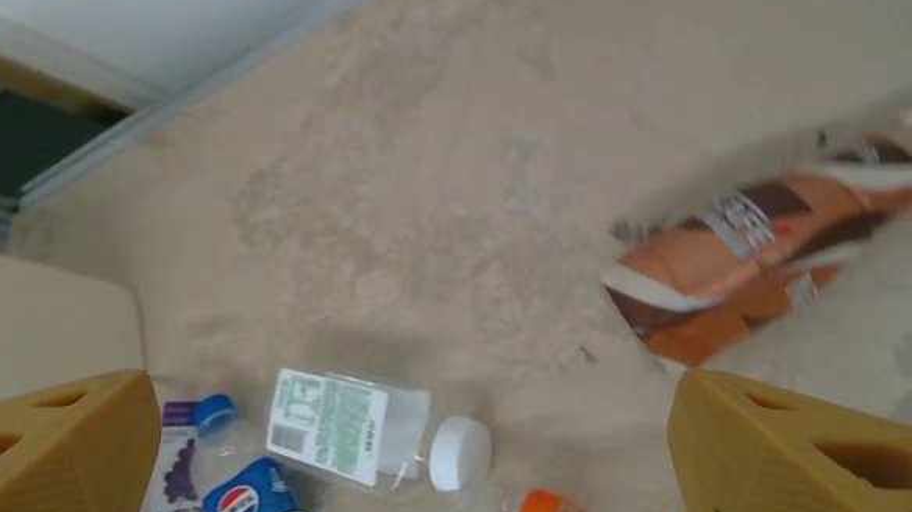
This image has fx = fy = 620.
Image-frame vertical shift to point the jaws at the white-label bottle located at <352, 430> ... Down.
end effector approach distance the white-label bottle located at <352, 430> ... 0.191 m.
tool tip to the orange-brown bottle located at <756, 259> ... 0.217 m.
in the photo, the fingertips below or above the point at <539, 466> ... Above.
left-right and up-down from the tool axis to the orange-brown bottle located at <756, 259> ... Right: 0.143 m, then down: 0.073 m.
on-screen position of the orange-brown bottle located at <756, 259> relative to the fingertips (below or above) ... Above.
